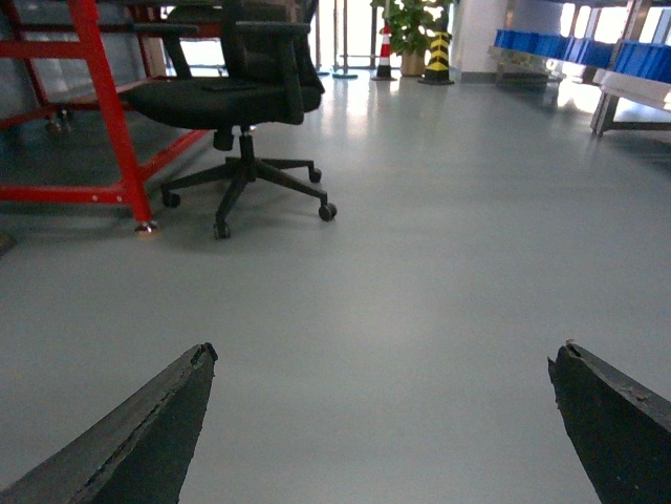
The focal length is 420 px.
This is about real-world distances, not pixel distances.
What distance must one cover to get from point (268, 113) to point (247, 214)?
0.41 metres

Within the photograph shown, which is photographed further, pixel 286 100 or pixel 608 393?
pixel 286 100

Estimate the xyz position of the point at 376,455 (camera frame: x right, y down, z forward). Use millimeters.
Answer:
(58, 334, 723)

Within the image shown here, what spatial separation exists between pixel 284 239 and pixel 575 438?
1.32 metres

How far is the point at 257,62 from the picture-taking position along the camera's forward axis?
5.009 ft

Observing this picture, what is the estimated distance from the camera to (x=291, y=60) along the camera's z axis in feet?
3.96

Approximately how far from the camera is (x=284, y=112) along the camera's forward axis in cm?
129.6

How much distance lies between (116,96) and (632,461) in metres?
1.45

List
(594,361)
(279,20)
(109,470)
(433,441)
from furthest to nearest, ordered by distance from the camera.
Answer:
(279,20) → (433,441) → (594,361) → (109,470)

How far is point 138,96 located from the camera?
129.3 cm

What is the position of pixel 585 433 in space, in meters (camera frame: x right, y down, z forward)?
(0.050, 0.036, 0.087)

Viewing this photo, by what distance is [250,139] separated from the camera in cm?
152.5

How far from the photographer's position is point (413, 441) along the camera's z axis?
0.74 metres

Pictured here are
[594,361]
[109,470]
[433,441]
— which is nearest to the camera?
[109,470]

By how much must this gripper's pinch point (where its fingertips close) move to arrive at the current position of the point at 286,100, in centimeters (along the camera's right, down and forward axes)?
(-17.9, -51.2, 117.3)

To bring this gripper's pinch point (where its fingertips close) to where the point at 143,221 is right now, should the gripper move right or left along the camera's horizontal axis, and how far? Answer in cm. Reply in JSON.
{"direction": "left", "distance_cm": 67.8}

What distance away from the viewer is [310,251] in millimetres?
1311

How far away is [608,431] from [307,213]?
149.8 centimetres

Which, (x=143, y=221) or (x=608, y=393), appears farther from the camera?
(x=143, y=221)

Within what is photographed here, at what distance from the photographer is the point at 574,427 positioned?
0.09m

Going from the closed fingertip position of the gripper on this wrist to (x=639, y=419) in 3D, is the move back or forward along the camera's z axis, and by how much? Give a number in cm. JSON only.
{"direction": "back", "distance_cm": 2.9}

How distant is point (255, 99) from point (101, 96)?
0.43 m

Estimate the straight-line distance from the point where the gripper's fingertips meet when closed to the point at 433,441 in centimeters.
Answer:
72.4

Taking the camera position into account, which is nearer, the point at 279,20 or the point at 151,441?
the point at 151,441

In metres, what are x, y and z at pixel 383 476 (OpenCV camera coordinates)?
(0.066, 0.354, 0.690)

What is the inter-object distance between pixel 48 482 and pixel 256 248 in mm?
1291

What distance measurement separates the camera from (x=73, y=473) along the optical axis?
65mm
